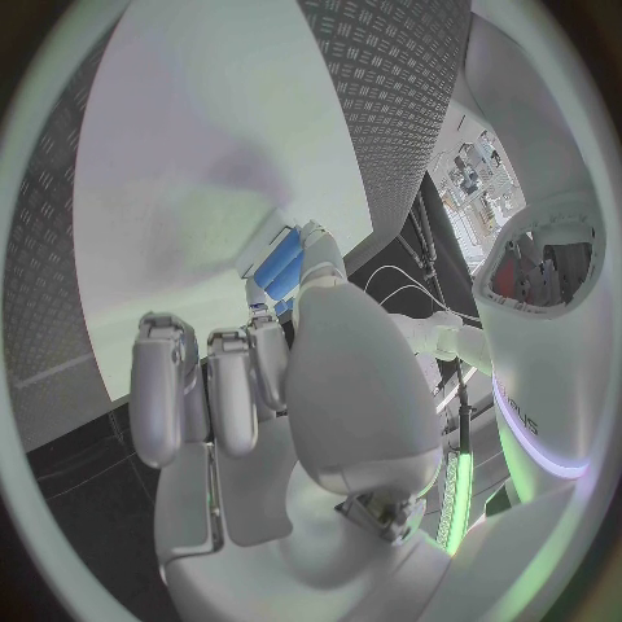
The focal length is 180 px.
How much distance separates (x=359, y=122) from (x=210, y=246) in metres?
0.124

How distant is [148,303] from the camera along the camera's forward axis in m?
0.102

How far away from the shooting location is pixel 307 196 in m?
0.129

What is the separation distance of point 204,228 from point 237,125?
0.177 ft

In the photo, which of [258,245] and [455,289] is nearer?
[258,245]

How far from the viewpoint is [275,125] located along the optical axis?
0.215ft

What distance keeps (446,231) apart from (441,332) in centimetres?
112.6

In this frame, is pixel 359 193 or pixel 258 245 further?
pixel 359 193

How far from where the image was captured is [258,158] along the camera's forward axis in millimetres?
77

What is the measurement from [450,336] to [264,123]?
22.15 inches

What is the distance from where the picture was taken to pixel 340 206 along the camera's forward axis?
0.174 metres

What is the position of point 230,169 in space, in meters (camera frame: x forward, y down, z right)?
(0.072, -0.057, -0.037)

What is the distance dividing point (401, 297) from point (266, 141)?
100.8 centimetres

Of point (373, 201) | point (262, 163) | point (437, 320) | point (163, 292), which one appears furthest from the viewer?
point (437, 320)

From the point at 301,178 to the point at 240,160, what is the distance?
49mm

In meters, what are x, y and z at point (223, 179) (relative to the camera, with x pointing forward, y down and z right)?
(0.074, -0.054, -0.041)

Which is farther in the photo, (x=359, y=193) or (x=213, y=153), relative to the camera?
(x=359, y=193)

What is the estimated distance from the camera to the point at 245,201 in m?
0.097

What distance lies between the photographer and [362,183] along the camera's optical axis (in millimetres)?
158

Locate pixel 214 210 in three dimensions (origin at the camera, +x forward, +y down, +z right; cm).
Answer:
(8.7, -4.6, -5.2)

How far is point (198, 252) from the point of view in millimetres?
103

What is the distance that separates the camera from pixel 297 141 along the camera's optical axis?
8.1 centimetres

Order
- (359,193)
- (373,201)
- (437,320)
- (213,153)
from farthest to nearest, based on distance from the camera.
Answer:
1. (437,320)
2. (373,201)
3. (359,193)
4. (213,153)
